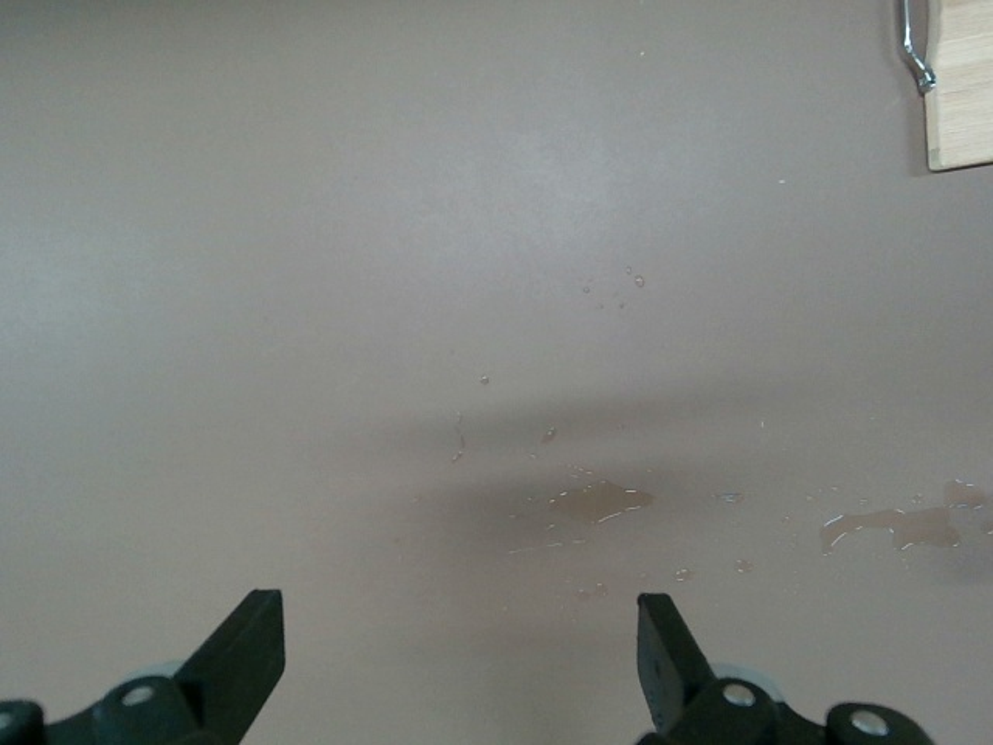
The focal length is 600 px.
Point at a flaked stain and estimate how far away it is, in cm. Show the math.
Position in the image: (601, 500)
Edges: (596, 481), (607, 518)
Size in the image = √((607 - 596)² + (518 - 481)²) = 39 px
True size ≈ 3.6 cm
Depth = focal length × true size / size in the image = 600 × 3.6 / 39 = 55.4 cm
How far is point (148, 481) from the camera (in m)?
0.579
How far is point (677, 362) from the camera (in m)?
0.514
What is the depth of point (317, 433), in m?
0.555
